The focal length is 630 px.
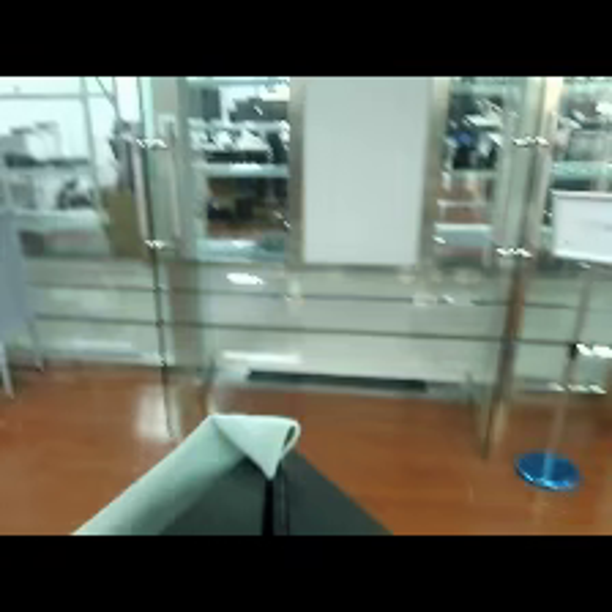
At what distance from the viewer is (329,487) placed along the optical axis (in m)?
0.159

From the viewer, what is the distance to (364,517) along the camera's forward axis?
141mm

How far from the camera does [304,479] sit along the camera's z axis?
0.164 m
